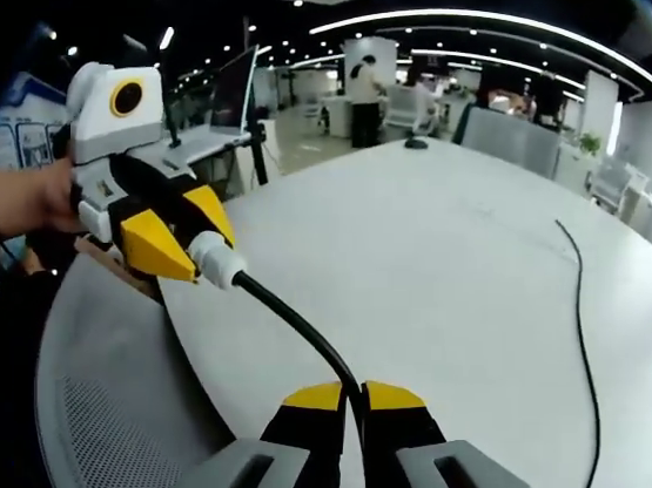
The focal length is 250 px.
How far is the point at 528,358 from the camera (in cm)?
20.1

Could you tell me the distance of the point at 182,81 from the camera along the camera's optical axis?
3644 millimetres

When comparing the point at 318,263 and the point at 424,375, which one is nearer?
the point at 424,375

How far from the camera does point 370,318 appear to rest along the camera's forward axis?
0.289 m

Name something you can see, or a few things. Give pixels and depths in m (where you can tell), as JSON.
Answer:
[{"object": "gland", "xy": [217, 261], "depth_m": 0.114}, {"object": "cable", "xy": [295, 318]}]

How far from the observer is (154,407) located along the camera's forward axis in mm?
174

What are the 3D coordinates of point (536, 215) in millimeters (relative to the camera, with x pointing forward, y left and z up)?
(466, -532, 87)

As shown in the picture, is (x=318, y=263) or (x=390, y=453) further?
(x=318, y=263)

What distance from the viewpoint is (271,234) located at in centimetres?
46.1

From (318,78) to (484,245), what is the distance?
5.721m

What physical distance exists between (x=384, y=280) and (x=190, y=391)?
0.297 m

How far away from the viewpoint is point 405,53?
13.729 ft

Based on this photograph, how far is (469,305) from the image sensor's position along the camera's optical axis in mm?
284

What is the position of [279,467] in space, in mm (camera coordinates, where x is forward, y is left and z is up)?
(41, 13, -53)

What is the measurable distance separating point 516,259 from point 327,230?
35.1 centimetres

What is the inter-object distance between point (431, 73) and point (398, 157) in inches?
119.32

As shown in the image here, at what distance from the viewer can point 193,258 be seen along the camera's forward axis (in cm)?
12.0

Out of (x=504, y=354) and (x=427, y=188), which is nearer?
(x=504, y=354)
